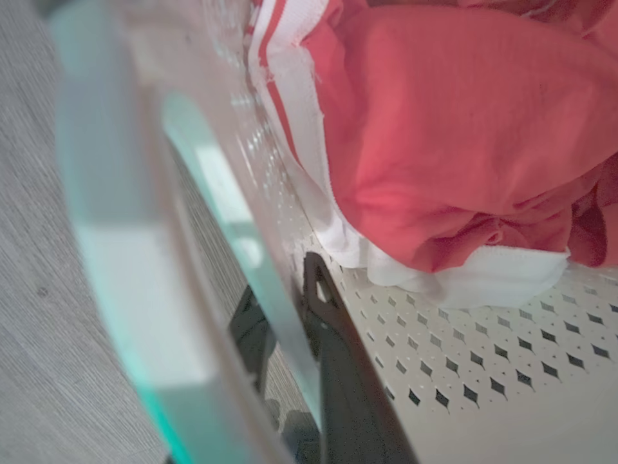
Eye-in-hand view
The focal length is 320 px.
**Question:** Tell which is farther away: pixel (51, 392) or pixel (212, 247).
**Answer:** Pixel (51, 392).

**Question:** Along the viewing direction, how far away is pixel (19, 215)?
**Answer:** About 26.5 cm.

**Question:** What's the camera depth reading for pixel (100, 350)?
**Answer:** About 32.7 cm.

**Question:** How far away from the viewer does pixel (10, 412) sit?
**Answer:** About 33.8 cm.

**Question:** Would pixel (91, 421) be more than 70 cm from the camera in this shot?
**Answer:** Nope.

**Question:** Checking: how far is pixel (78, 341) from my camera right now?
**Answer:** About 31.9 cm.

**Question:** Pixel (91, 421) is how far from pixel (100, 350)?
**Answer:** About 10.9 cm.

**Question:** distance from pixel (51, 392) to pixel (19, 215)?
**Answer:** About 20.8 cm.

